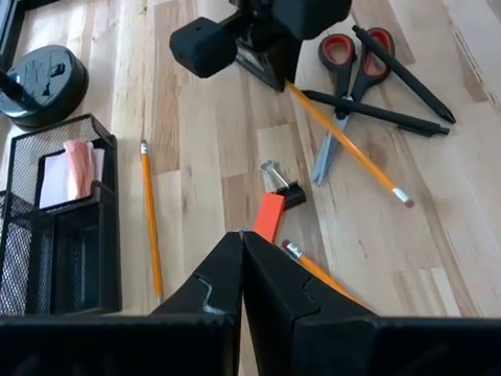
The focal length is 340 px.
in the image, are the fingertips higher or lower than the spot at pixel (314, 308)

Higher.

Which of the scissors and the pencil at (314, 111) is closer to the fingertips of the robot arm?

The pencil.

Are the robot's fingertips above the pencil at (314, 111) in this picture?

No.

